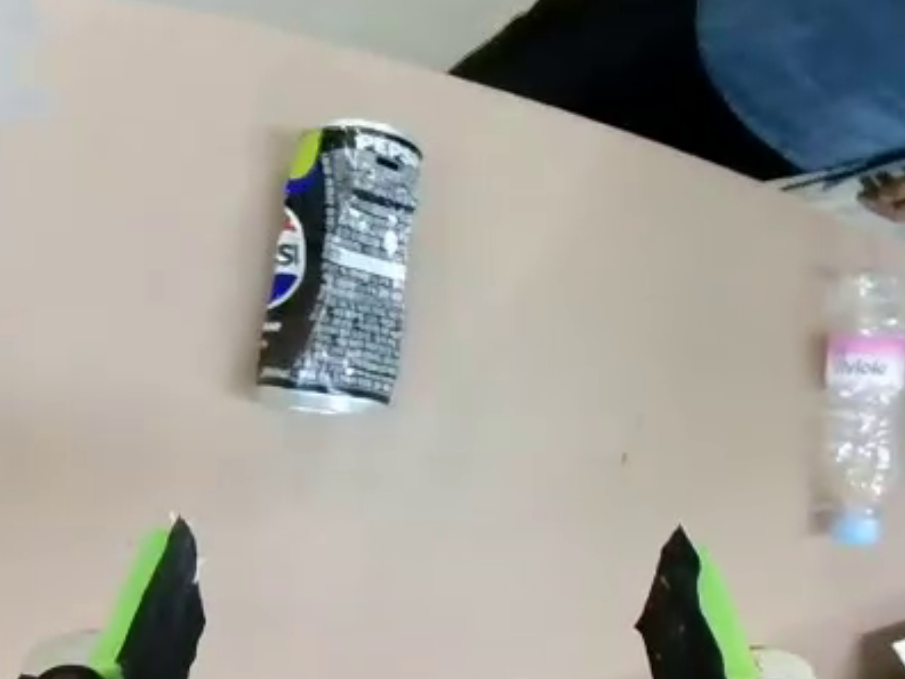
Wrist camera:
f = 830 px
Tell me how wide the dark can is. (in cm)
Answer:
5
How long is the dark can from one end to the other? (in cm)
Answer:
11
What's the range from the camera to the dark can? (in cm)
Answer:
31
